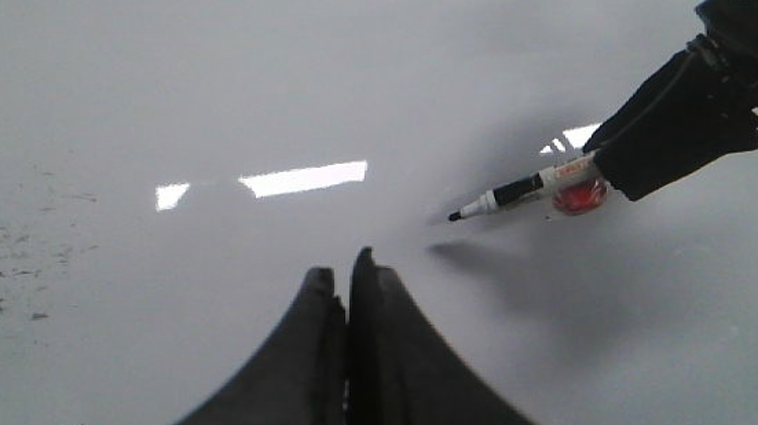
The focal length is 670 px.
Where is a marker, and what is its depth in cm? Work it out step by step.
Pixel: (538, 186)
Edge pixels: (450, 220), (593, 164)
Size in the image = √((593 - 450)² + (220 - 164)²) = 154 px
Actual size ≈ 9.5 cm
Depth = focal length × actual size / size in the image = 670 × 9.5 / 154 = 41.3 cm
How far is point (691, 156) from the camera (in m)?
0.341
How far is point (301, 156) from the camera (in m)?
0.403
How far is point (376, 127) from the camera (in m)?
0.420
